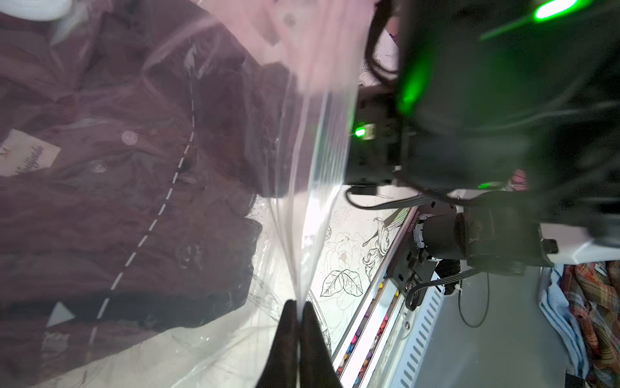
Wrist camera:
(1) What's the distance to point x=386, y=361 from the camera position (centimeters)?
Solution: I'd estimate 29.0 cm.
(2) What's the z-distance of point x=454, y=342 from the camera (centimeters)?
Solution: 34.8 cm.
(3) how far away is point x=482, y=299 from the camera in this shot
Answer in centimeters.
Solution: Somewhere near 39.9 cm.
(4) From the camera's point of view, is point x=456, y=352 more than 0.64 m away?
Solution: No
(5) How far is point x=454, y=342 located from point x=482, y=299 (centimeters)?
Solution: ~10.9 cm
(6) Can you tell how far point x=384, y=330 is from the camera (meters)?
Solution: Roughly 0.298 m from the viewpoint.
